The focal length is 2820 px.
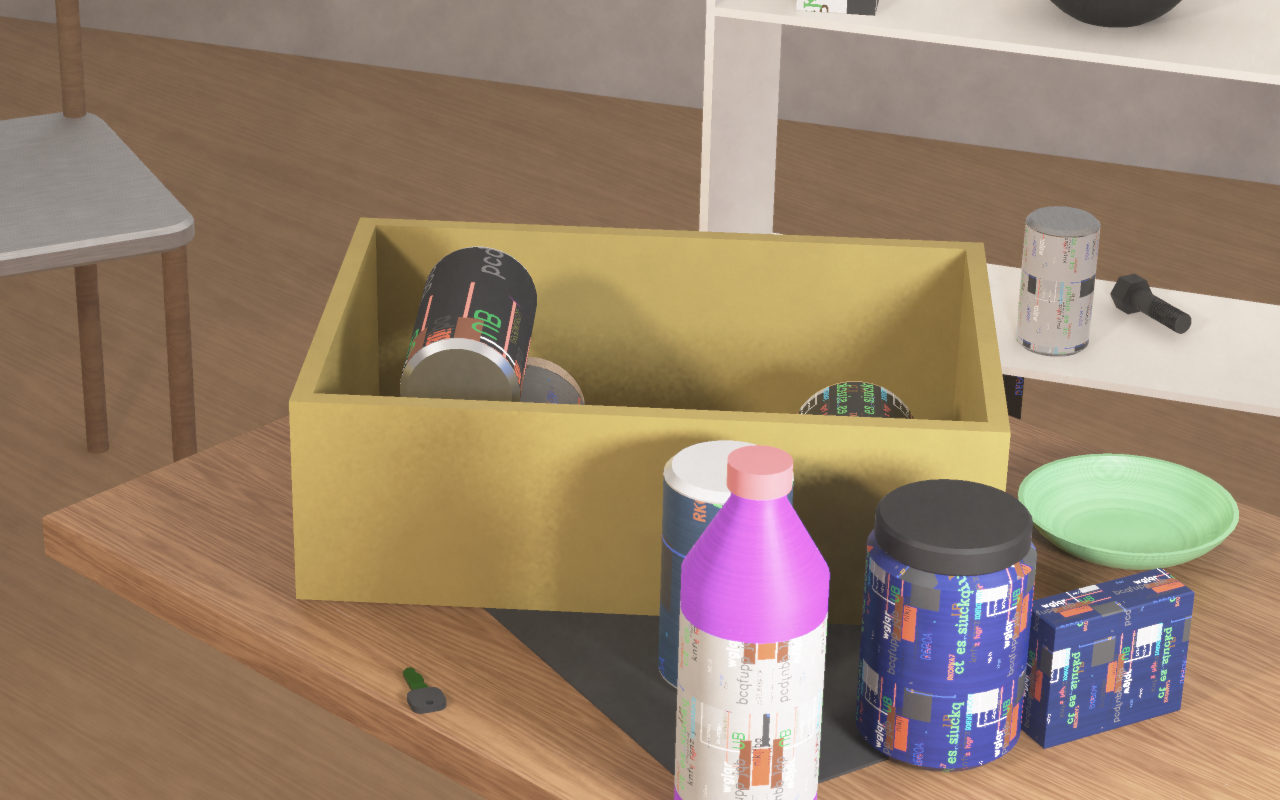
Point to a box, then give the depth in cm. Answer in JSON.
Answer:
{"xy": [1106, 657], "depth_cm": 141.7}

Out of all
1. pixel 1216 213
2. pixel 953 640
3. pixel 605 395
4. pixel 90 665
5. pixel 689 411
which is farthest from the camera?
pixel 1216 213

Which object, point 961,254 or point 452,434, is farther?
point 961,254

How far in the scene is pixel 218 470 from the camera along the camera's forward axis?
168.0 centimetres

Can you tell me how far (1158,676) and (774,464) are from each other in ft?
0.927

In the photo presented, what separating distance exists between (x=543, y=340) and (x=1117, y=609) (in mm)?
467

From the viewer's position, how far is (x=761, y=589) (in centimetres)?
127.9

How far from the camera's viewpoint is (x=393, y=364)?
5.747 feet

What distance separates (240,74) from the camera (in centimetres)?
498.9

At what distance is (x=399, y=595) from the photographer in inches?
60.46

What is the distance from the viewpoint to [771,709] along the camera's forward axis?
4.274ft

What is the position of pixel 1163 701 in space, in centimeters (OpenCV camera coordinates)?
(26.9, 15.5, 145.0)

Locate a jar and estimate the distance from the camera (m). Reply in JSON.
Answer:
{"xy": [945, 624], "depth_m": 1.356}

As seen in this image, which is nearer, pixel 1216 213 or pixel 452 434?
pixel 452 434

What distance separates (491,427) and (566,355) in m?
0.260

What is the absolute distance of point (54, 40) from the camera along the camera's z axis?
5.135 meters

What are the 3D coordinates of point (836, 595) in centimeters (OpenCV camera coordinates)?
(10.6, 10.6, 152.1)

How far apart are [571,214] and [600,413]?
9.709 ft

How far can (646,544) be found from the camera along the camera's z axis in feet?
4.966
